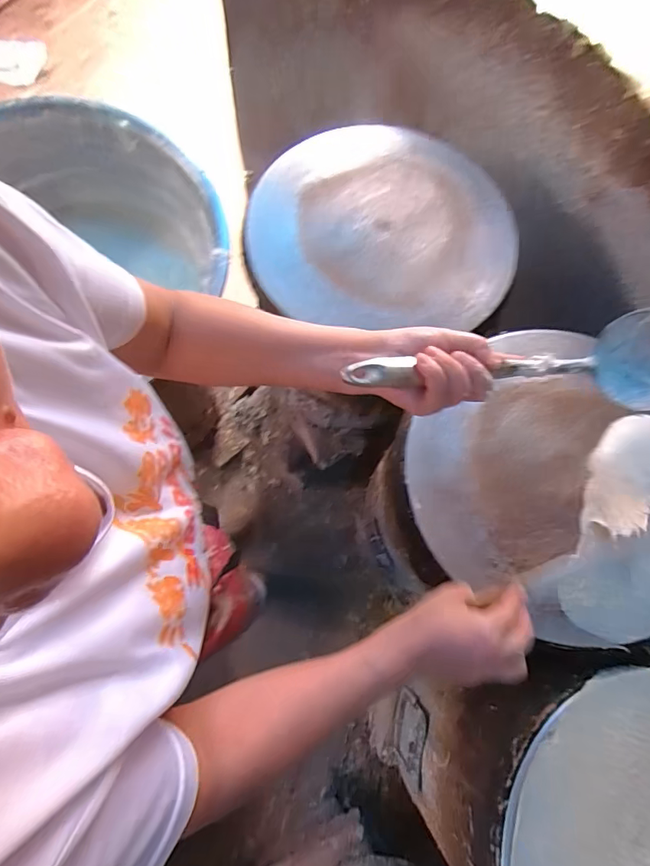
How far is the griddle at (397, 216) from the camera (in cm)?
63.3
